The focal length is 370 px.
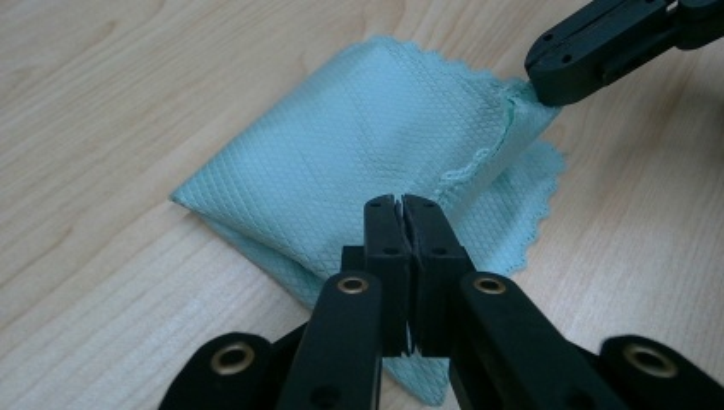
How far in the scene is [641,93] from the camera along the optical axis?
20.1cm

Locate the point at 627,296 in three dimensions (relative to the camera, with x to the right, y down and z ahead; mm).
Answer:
(105, 36, 146)

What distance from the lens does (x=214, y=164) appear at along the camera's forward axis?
0.14m

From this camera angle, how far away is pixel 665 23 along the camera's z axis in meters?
0.11

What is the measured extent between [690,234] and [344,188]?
153 mm

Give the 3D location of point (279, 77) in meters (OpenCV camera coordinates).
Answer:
(-0.043, -0.066, 0.191)

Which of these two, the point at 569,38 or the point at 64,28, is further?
the point at 64,28

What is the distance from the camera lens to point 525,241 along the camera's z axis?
0.15 meters

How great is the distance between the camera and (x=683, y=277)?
0.495ft

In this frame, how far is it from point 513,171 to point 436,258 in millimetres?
109

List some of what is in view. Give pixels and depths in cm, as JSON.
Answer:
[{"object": "cloth", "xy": [357, 128], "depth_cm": 15.7}]

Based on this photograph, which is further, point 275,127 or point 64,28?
point 64,28

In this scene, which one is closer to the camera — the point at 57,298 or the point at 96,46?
the point at 57,298

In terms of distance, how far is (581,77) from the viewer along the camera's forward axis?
124mm

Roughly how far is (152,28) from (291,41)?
0.254ft

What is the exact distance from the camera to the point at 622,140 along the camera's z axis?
0.604 feet

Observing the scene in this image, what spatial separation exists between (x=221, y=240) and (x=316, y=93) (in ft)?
0.25

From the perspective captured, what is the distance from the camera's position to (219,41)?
0.662ft
